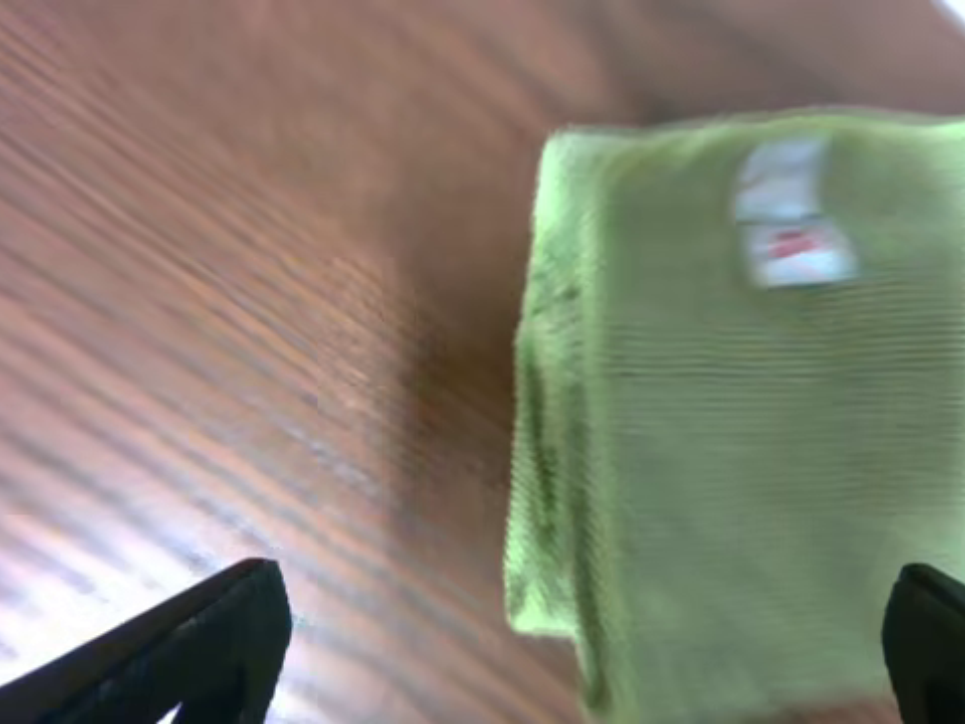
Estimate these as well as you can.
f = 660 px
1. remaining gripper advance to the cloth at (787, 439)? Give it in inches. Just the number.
3.0
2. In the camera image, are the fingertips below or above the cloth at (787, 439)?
below
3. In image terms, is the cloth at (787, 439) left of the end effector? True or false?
false
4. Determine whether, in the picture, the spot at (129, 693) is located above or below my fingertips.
below
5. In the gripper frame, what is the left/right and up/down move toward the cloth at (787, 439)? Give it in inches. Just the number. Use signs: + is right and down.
2.2, 0.9
